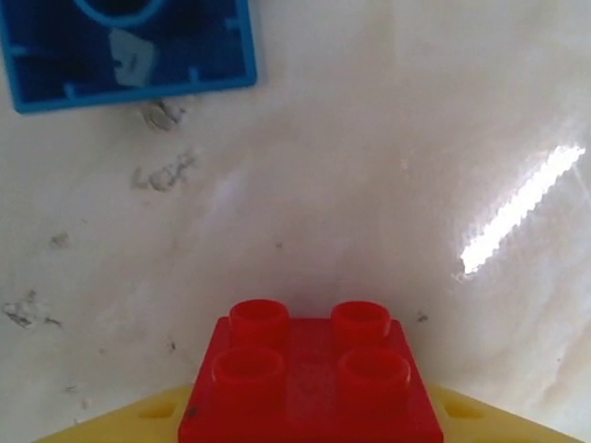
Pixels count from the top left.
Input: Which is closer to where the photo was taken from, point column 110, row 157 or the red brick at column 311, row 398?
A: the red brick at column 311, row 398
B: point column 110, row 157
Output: A
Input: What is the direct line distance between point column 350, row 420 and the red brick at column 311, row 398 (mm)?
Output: 6 mm
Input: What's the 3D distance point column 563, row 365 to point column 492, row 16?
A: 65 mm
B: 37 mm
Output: A
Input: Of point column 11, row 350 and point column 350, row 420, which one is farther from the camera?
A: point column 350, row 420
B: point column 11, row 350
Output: B
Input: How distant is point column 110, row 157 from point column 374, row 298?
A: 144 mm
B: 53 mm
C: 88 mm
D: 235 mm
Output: B
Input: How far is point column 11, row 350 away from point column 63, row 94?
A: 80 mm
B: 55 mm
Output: B
